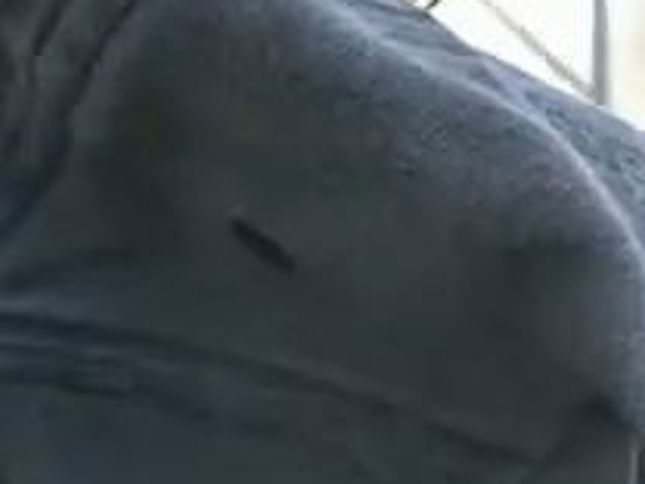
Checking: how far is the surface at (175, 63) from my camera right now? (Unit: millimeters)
It's roughly 124mm from the lens.
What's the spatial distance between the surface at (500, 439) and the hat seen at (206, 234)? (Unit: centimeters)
About 4.5cm.
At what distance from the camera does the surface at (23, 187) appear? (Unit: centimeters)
Roughly 13.8cm.
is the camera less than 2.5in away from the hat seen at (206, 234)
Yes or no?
No.
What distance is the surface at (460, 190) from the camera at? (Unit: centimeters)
Approximately 10.9cm.
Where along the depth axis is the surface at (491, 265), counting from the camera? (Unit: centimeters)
10.9cm, roughly.
